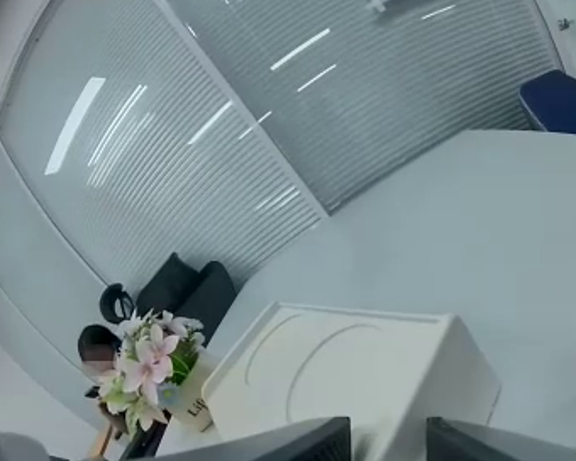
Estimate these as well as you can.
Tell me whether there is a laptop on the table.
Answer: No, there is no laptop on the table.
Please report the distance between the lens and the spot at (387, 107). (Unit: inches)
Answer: 31.9 inches
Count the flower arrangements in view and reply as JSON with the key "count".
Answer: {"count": 1}
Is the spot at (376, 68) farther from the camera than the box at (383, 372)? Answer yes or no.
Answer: yes
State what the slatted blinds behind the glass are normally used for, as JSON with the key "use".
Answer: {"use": "blocking light and giving privacy"}
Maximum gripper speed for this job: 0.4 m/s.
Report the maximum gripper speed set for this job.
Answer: The maximum gripper speed is 0.4 m/s.
